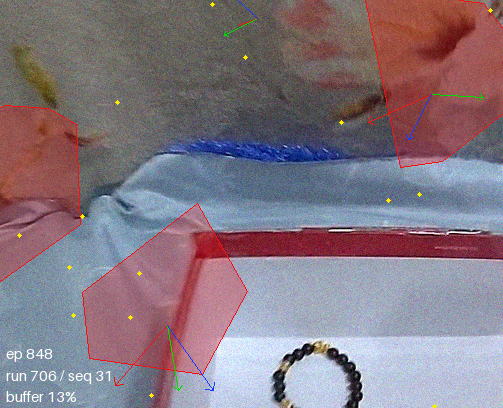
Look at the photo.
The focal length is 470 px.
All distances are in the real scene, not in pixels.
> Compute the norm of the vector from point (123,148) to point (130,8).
About 14.0 centimeters.
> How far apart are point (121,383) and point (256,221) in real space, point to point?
About 18.8 centimeters.
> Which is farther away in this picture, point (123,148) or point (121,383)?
Point (123,148).
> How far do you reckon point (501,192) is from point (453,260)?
About 15.8 centimeters.
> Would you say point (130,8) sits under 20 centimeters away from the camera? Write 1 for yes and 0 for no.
0
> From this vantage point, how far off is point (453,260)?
About 27.9 centimeters.
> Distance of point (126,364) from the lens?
About 29.4 centimeters.
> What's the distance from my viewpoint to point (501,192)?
About 38.8 centimeters.
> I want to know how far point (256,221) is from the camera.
About 41.2 centimeters.
